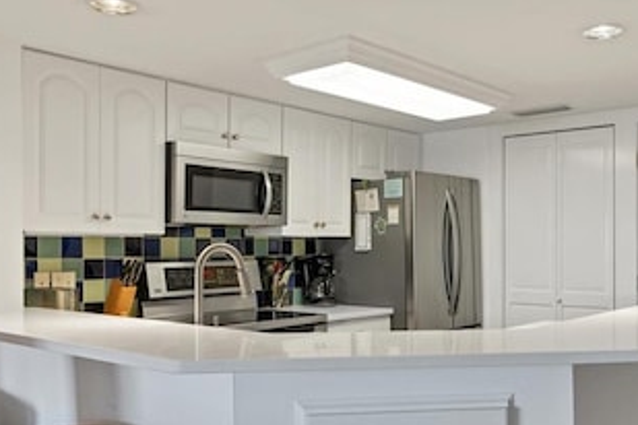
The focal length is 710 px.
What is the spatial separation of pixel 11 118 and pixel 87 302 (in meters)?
0.95

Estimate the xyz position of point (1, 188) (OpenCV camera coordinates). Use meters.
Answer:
(-1.18, -0.08, 2.84)

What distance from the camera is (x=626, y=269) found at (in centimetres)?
389

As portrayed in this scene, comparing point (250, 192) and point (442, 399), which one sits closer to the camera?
point (442, 399)

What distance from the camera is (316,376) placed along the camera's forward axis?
5.43 feet

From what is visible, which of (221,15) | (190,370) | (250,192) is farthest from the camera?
(250,192)

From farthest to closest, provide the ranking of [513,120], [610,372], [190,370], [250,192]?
1. [513,120]
2. [250,192]
3. [610,372]
4. [190,370]

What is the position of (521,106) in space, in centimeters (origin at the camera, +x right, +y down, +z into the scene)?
(111, -58, 384)

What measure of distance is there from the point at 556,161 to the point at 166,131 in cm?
230

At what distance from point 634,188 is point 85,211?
9.40 feet

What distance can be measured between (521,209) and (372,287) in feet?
3.50

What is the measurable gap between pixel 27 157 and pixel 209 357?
1.73 meters

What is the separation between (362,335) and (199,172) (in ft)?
5.77

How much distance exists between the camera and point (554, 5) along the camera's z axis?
2.26 meters

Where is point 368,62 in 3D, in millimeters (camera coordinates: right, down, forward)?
(192, -548, 2677)

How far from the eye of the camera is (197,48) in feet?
9.49

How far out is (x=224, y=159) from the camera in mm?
3570

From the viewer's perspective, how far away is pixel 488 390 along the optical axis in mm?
1647

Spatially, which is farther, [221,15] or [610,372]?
[221,15]

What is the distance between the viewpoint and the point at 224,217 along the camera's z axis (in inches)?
140

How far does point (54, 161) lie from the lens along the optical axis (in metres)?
3.01

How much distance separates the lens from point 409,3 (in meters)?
2.28
